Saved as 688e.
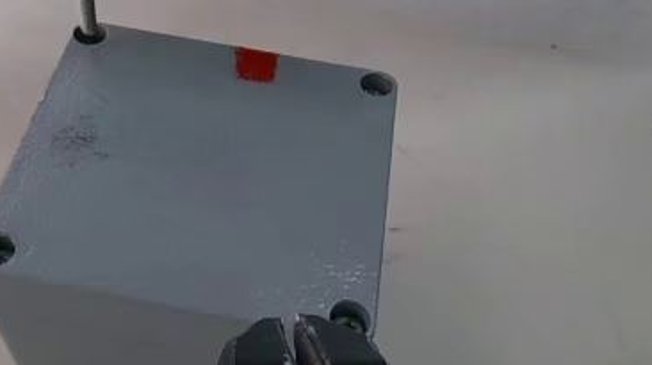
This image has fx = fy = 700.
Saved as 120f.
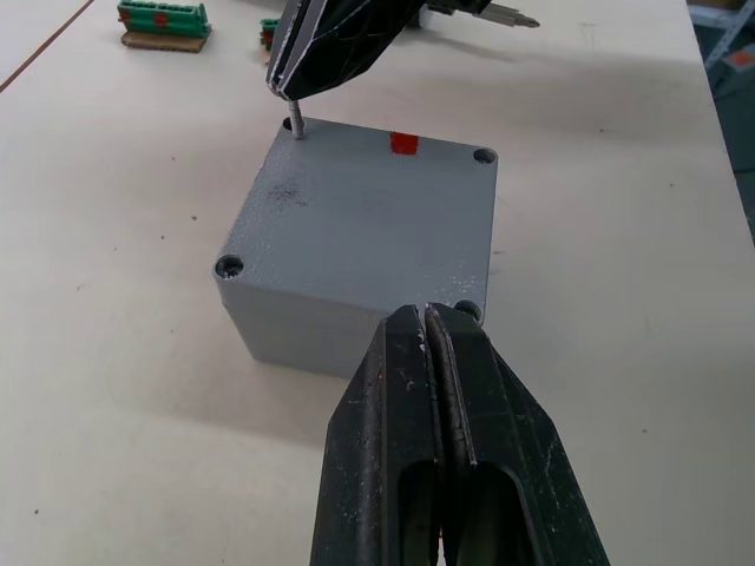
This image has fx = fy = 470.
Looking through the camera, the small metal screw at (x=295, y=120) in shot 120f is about 15.5 centimetres away.
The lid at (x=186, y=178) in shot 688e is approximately 7.4 centimetres in width.
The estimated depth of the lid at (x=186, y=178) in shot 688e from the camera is 14.1 centimetres.
